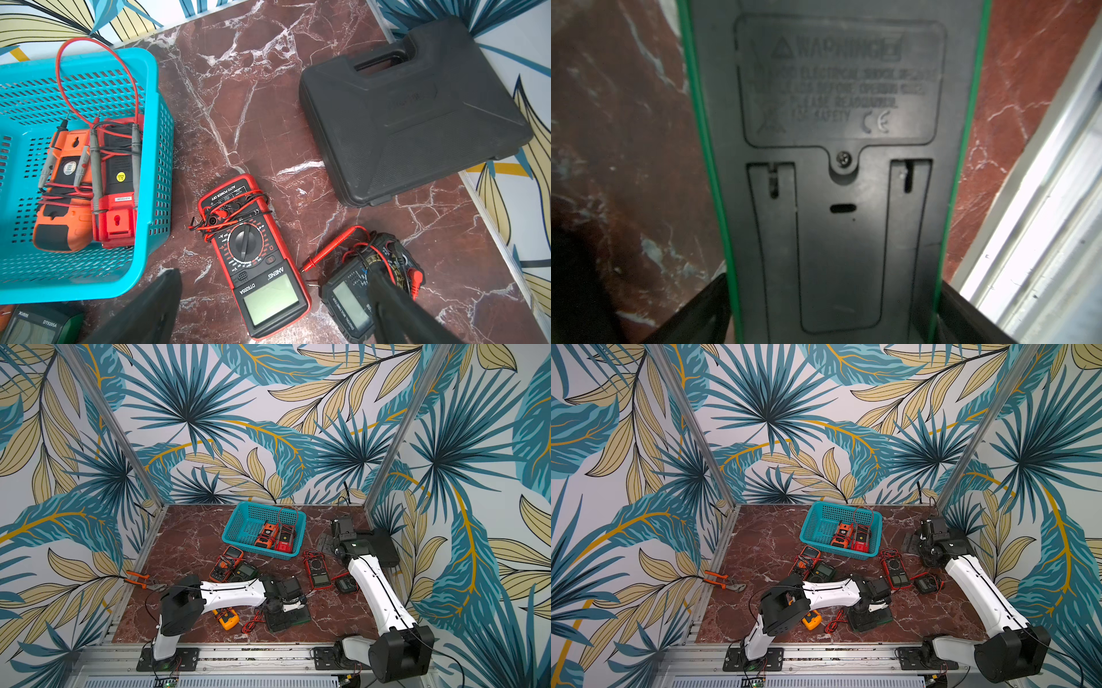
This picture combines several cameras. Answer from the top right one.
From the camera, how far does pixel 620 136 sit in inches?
3.17

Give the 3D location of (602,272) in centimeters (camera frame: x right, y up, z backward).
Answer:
(-11.3, -4.8, -9.7)

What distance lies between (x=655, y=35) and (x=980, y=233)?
0.591 ft

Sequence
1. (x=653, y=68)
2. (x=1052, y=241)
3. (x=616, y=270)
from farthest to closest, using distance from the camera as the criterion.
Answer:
1. (x=1052, y=241)
2. (x=616, y=270)
3. (x=653, y=68)

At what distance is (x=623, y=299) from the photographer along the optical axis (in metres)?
0.103

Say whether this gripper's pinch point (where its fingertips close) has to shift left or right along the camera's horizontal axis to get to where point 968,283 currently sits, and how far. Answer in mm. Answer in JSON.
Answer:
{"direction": "right", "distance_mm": 91}

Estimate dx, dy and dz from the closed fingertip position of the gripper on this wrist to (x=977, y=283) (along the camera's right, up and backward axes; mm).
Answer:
(98, -17, -29)

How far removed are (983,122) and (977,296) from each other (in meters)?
0.108

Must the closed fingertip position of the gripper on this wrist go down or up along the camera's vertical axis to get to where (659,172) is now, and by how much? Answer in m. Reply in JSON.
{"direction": "up", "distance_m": 0.050}

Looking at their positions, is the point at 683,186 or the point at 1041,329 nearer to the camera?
the point at 683,186

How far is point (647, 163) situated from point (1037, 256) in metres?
0.221

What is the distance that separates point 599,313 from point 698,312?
7.5cm

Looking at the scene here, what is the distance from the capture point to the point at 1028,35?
0.085 metres

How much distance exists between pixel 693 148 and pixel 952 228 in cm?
14.0

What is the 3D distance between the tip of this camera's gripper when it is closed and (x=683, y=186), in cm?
7.9

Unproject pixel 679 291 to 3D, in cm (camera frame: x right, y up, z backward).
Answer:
(-8.0, -6.1, -10.5)

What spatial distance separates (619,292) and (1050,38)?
0.789 feet

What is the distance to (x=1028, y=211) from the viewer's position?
0.111 meters

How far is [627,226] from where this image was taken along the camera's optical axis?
92 millimetres

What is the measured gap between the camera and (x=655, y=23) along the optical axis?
7.1 cm

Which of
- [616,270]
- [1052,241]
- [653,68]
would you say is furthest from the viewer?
[1052,241]

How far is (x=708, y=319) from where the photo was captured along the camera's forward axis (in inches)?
3.05

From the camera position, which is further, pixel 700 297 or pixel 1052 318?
pixel 1052 318

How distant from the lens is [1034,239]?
0.117m

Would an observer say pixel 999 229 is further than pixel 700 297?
Yes

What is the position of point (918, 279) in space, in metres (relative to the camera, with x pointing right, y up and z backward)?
(0.034, -0.037, -0.070)

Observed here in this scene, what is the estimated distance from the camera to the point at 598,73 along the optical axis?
74mm
